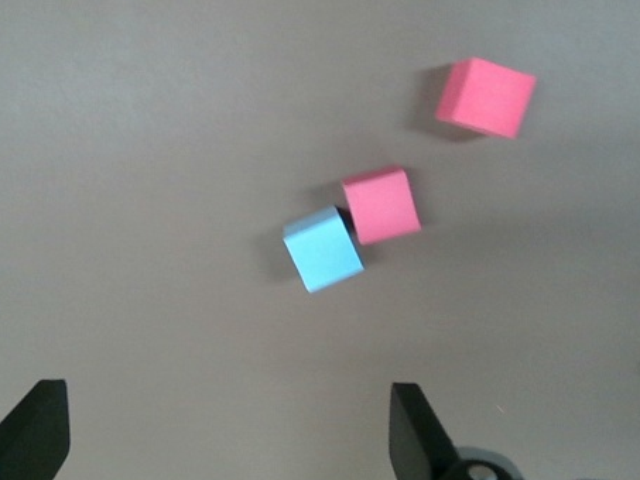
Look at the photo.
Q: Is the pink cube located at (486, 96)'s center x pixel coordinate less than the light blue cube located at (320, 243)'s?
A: no
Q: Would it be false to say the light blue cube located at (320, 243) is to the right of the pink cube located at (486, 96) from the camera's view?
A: yes
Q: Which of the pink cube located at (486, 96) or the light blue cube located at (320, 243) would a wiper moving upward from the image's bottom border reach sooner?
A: the light blue cube
